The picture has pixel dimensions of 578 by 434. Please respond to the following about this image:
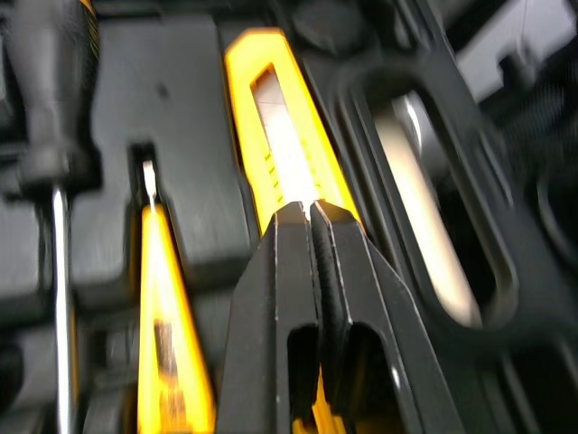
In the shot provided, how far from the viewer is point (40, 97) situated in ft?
0.360

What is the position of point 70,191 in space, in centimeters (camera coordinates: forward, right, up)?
(10.2, -6.3, 0.7)

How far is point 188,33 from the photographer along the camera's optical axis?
5.25 inches

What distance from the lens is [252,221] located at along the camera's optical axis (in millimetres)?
105

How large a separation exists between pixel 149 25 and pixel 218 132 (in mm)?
55

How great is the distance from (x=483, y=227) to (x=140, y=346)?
114 mm

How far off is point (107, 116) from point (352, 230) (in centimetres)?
8.9

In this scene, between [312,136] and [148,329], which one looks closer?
[148,329]

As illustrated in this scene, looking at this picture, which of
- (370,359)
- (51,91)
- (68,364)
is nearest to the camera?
(370,359)

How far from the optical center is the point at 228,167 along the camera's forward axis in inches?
4.35

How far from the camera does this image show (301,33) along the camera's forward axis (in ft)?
0.471

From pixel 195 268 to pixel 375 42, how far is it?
121 millimetres

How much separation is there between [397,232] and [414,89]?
6.3cm

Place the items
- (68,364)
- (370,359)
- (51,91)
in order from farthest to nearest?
1. (51,91)
2. (68,364)
3. (370,359)

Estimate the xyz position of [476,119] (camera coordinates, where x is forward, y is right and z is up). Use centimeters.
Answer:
(12.9, 7.0, 3.5)

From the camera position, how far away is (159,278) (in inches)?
3.88

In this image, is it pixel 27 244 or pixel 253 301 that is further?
pixel 27 244

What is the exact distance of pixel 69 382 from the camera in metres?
0.085

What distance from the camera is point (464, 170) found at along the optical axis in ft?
0.415

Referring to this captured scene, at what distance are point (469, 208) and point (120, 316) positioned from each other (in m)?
0.117

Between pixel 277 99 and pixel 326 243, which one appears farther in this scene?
pixel 277 99

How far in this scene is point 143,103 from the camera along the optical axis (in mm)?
116

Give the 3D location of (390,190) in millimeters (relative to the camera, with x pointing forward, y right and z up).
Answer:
(117, 34, 8)
